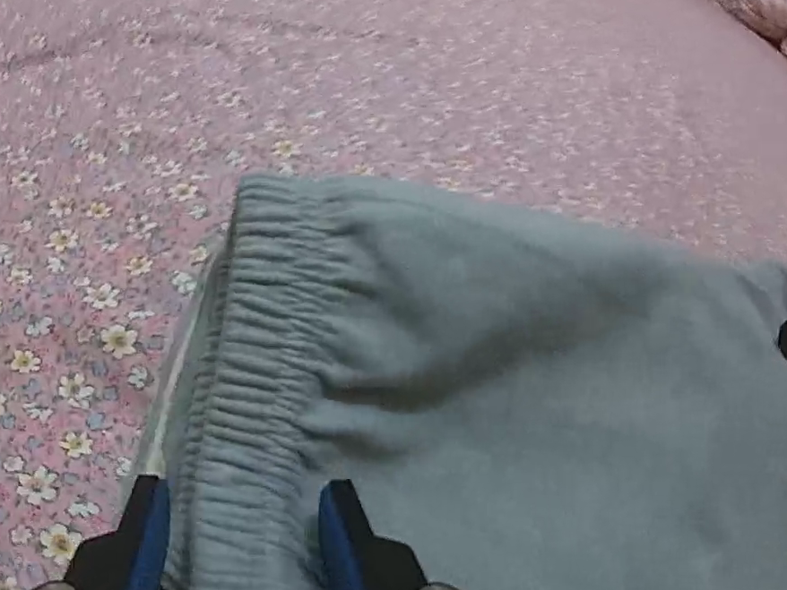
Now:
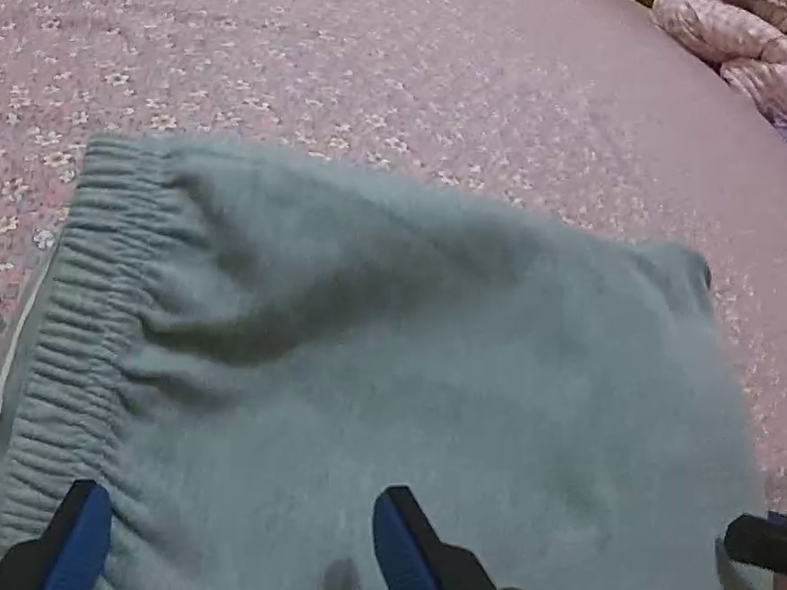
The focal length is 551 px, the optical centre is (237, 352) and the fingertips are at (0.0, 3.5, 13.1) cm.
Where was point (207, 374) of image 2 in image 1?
[380, 428]
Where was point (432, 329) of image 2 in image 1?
[581, 369]
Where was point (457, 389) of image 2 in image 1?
[603, 427]
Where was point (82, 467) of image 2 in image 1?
[273, 525]
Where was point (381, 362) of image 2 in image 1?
[536, 404]
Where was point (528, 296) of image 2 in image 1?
[660, 329]
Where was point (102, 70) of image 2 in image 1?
[211, 90]
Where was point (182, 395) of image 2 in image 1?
[357, 449]
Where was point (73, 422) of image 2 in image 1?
[257, 482]
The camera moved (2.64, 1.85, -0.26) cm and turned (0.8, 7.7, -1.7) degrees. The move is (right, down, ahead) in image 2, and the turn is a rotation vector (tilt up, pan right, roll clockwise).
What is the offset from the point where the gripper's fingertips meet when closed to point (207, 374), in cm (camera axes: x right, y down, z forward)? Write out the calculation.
In image 1: (380, 428)
Lens distortion: small
Without the rotation = (380, 428) rotated by (-0.8, -7.7, 1.7) degrees = (301, 437)
Parallax in x = 301 − 207 = 94 px
Pixels from centre = 301 − 237 = 64 px
Depth = (focal length × move right − pixels from centre × move ahead) ÷ parallax = (551 × 2.64 − 64 × (-0.26)) ÷ 94 = (1454.64 − (-16.64)) ÷ 94 = 1471.28 ÷ 94 = 15.7 cm
Right of the camera = (x − centre x) × depth ÷ focal length = (207 − 237) × 15.7 ÷ 551 = -0.9 cm
Down from the camera = (y − centre y) × depth ÷ focal length = (374 − 352) × 15.7 ÷ 551 = 0.6 cm
Offset = (right, down, depth) − fingertips = (-0.9, 0.6, 15.7) − (0.0, 3.5, 13.1) = (-0.9, -2.9, 2.6) cm
If I closed now, would that point be between the fingertips? no
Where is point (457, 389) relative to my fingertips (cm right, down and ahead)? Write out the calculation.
In image 1: (603, 427)
Lens distortion: too large to triangulate
Depth ≈ 16.1 cm
Right of the camera ≈ 6.8 cm
Down from the camera ≈ 1.1 cm
Offset = (right, down, depth) − fingertips = (6.8, 1.1, 16.1) − (0.0, 3.5, 13.1) = (6.8, -2.4, 3.0) cm
If I closed now, would that point be between the fingertips? no
